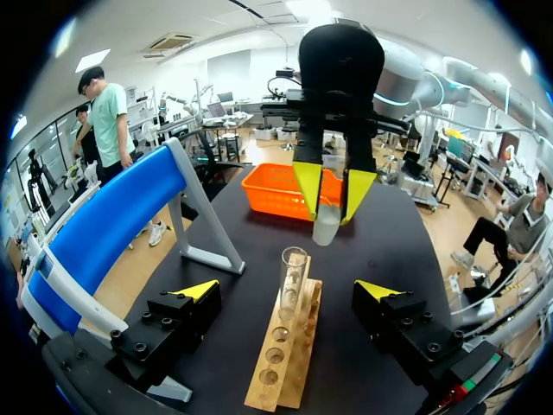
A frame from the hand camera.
In real life, the stopper @ column 324, row 226 is about 30 millimetres long.
To fit around the stopper @ column 324, row 226, the fingers should spread 17 millimetres.
The distance from the camera to the stopper @ column 324, row 226 is 121 millimetres.
